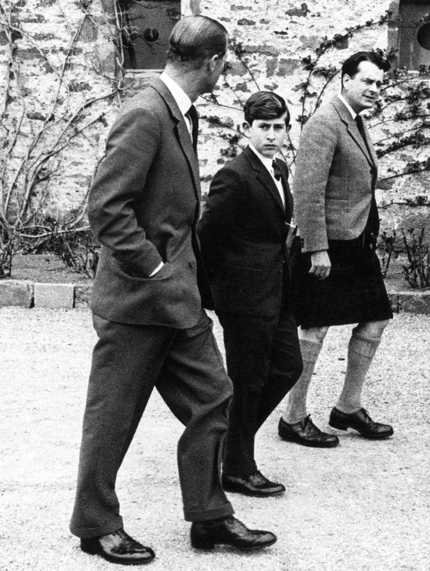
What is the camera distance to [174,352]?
303 centimetres

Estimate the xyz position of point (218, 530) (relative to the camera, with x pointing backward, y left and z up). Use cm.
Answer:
(-309, -1, -80)

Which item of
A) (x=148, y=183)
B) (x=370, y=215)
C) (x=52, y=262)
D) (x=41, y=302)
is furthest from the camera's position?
(x=52, y=262)

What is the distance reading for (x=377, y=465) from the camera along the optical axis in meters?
4.06

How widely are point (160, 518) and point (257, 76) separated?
688 cm

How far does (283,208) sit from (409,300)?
12.8ft

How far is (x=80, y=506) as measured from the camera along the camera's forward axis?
9.69ft

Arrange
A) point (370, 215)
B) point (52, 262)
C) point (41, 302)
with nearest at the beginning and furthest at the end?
point (370, 215), point (41, 302), point (52, 262)

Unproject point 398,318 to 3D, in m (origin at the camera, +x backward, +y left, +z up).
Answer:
(-7.26, -1.42, -0.25)

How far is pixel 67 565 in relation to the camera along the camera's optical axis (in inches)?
117

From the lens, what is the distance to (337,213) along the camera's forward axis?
424 cm

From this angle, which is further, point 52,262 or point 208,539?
point 52,262

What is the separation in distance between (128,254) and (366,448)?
198 centimetres

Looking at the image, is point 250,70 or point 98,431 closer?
point 98,431

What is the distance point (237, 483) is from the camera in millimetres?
3682

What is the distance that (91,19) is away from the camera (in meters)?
9.87

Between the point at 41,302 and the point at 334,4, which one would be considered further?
the point at 334,4

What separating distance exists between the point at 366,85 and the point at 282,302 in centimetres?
115

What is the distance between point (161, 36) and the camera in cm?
1005

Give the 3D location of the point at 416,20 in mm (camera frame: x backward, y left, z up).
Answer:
(-9641, -2071, 2722)

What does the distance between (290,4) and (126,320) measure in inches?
287

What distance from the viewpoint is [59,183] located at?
10086 mm

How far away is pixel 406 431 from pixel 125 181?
2.40m
